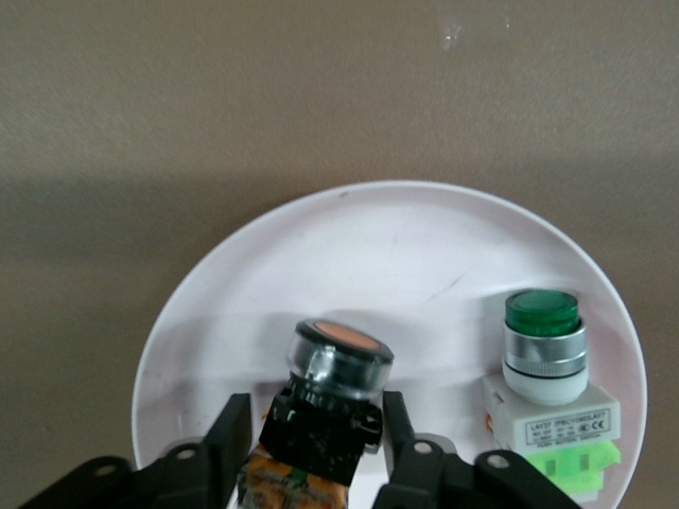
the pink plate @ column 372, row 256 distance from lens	14.8 cm
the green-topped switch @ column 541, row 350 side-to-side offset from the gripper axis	7.6 cm right
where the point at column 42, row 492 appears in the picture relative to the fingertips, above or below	below
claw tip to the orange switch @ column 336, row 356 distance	4.2 cm
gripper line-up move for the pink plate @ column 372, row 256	2.1 cm right, then 6.4 cm up
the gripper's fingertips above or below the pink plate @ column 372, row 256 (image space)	below
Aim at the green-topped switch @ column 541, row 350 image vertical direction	up
